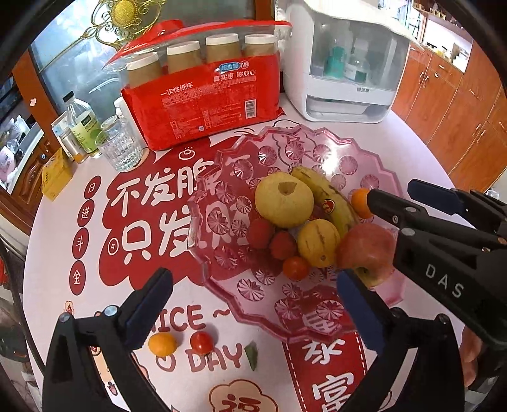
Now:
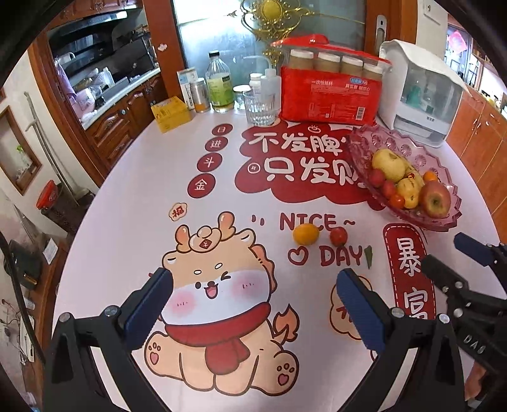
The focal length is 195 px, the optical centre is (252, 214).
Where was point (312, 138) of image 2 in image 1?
[180, 172]
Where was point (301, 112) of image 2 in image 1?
[163, 137]
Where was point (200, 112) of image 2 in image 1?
[81, 162]
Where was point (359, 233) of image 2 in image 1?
[237, 325]
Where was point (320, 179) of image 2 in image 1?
[182, 247]
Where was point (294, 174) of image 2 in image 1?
[151, 247]
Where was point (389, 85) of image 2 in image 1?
[293, 55]
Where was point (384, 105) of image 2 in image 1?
[290, 84]
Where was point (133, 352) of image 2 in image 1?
out of view
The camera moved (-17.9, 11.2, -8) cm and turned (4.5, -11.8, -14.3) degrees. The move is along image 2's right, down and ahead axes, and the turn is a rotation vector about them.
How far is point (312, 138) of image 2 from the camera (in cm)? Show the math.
Same point in image 1: (180, 172)
Lens distortion: too large to triangulate
Estimated depth ≈ 41.8 cm
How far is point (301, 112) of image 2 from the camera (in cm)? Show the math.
Same point in image 1: (163, 137)
Lens distortion: too large to triangulate
Estimated depth ≈ 43.0 cm
